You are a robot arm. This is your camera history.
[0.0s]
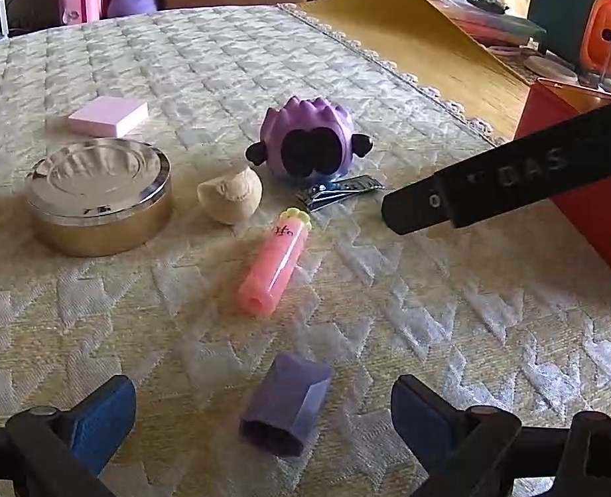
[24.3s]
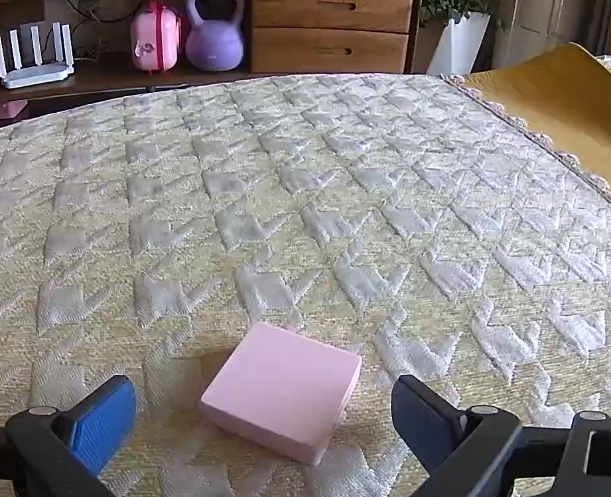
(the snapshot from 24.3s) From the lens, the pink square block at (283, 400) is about 15.3 centimetres away.
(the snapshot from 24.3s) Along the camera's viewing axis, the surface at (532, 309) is 21.2 centimetres out.
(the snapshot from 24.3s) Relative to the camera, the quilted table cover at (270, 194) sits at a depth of 27.1 centimetres.
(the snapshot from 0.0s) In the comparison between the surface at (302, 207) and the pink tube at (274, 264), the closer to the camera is the pink tube at (274, 264).
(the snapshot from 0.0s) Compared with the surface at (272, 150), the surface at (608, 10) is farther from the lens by 29.4 centimetres.
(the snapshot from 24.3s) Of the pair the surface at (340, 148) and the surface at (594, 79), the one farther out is the surface at (594, 79).
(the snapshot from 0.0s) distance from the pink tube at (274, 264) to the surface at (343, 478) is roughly 9.2 centimetres
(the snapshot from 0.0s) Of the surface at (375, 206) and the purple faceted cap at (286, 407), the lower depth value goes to the purple faceted cap at (286, 407).
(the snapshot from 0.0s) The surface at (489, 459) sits 7.5 centimetres from the camera.
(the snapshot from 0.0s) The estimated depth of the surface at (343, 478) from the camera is 15.0 centimetres.
